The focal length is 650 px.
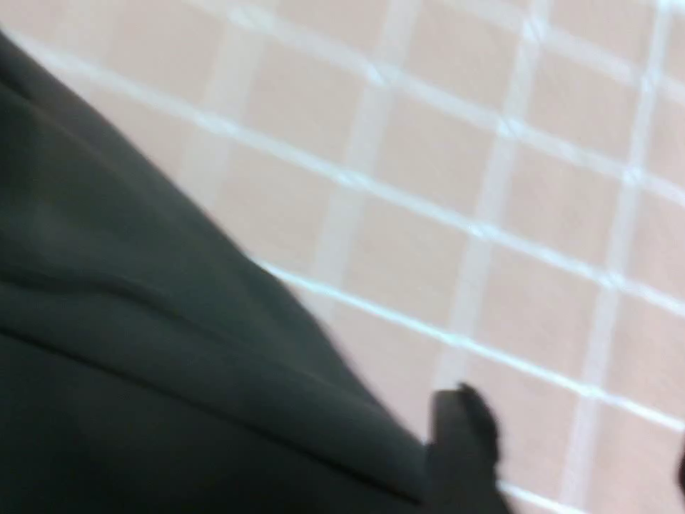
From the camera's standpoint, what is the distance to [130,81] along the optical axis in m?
0.21

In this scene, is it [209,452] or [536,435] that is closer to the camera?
[209,452]

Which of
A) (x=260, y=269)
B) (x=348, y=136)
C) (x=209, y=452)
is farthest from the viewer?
(x=348, y=136)

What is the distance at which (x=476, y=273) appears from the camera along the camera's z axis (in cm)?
21.4

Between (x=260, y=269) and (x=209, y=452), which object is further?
(x=260, y=269)

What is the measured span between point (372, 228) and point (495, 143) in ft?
0.17

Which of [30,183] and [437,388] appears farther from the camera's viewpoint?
[437,388]

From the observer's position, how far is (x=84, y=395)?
0.16m

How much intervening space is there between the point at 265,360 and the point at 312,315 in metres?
0.03

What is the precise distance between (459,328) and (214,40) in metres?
0.12

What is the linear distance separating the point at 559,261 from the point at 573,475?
7.0 centimetres

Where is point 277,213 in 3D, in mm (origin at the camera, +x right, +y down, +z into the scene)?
(-21, -14, 208)

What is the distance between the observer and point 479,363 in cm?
20.9

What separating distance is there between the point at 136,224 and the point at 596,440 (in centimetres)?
15.8

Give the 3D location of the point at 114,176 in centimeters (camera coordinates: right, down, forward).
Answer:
(-6.2, -2.2, 17.7)

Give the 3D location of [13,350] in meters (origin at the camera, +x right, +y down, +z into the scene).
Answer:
(-0.083, 0.024, 0.165)

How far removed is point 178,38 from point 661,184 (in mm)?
173

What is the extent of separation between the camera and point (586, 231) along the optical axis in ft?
0.73

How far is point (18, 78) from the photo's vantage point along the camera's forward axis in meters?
0.18

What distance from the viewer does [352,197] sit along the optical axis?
213 mm

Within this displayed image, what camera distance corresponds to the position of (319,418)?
0.569 feet

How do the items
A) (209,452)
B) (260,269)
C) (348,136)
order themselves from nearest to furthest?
(209,452), (260,269), (348,136)

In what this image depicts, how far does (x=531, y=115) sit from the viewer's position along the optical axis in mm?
227
